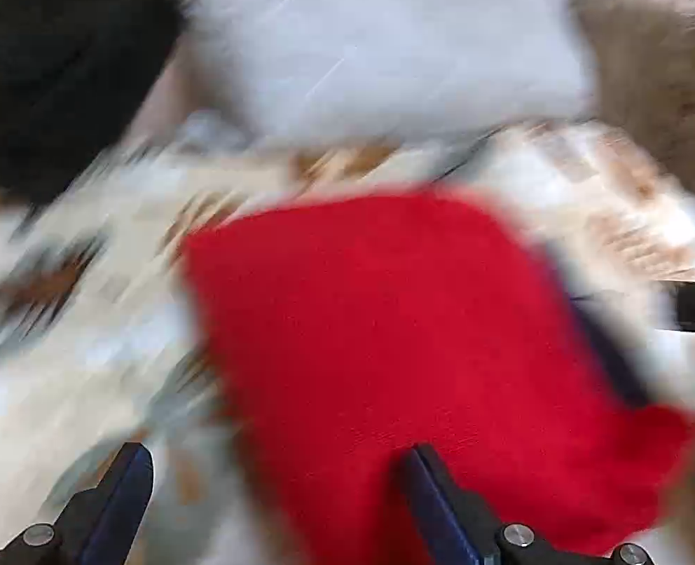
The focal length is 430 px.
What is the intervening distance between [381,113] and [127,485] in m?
0.405

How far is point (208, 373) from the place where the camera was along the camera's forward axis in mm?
233

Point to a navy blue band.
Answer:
(607,346)

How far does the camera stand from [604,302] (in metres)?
0.302

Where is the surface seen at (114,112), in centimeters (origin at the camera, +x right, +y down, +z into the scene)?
(-26.4, -21.2, 42.9)

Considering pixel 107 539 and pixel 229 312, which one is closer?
pixel 107 539

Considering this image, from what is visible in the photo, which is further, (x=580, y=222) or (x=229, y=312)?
(x=580, y=222)

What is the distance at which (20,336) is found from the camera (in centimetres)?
23.1

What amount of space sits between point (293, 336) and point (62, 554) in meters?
0.134

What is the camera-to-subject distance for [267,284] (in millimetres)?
209

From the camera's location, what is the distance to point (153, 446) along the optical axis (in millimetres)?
194

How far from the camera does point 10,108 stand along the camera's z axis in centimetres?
35.0

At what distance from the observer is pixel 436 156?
0.446 metres

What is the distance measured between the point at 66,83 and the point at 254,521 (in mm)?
476

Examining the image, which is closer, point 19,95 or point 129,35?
point 19,95

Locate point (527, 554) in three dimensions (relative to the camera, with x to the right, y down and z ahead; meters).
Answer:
(0.037, 0.050, 0.066)

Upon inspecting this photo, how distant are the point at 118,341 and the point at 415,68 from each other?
38.7 centimetres

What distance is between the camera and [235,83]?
37.2 centimetres

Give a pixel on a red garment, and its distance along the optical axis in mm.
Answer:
(389, 360), 167 mm
